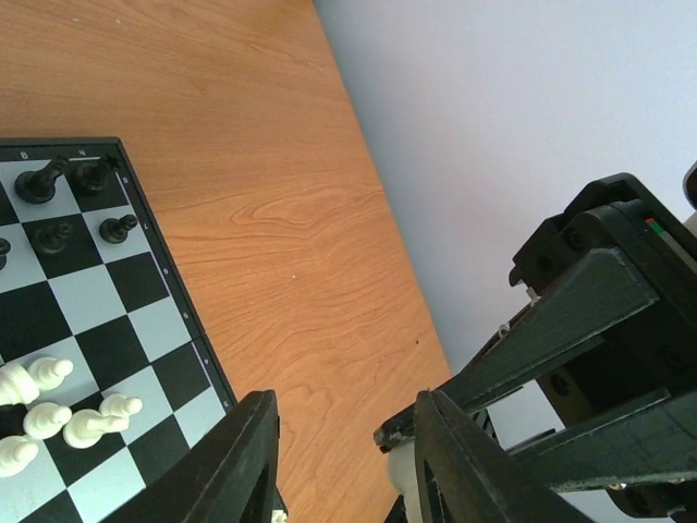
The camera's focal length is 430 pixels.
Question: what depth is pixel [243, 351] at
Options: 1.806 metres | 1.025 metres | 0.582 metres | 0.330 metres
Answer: 0.330 metres

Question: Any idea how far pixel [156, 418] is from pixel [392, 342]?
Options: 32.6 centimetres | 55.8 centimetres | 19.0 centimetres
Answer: 32.6 centimetres

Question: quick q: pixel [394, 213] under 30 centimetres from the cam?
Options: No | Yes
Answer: No

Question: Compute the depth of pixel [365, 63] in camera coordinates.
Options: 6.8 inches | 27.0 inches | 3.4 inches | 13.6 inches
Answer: 27.0 inches

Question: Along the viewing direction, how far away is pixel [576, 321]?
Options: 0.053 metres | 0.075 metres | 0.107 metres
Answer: 0.107 metres

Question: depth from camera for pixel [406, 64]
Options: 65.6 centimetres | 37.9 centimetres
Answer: 65.6 centimetres

